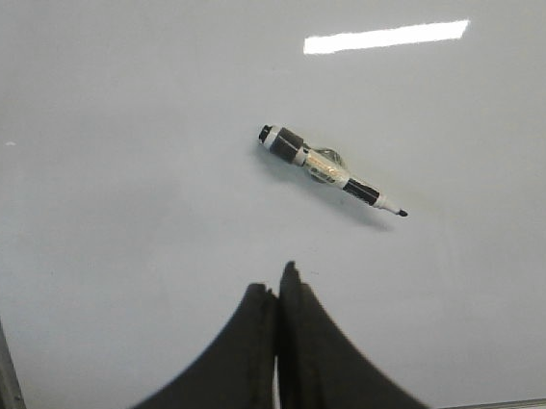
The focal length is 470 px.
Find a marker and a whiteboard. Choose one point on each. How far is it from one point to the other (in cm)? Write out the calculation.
Marker: at (283, 143), depth ≈ 37.5 cm
Whiteboard: at (131, 201), depth ≈ 41.0 cm
Gap in the image plane ≈ 13.9 cm
Depth gap = 41.0 − 37.5 = 3.5 cm
Straight-line distance = √(gap in the image plane² + depth gap²) = √(13.9² + 3.5²) = 14.3 cm
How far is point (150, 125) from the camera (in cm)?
39.3
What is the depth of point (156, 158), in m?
0.401
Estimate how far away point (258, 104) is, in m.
0.390
